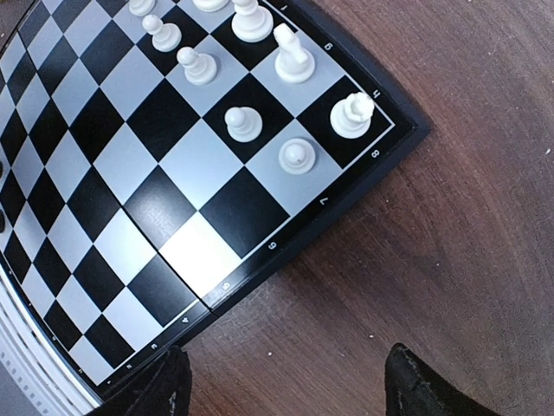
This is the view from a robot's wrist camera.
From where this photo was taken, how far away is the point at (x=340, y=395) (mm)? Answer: 158 millimeters
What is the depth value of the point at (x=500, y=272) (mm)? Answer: 141 millimeters
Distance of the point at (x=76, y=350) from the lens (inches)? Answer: 6.2 inches
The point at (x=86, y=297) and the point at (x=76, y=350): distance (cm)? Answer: 5.2 centimeters
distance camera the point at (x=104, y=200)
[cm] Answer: 14.2 centimeters
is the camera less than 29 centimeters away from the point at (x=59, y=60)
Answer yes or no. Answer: yes
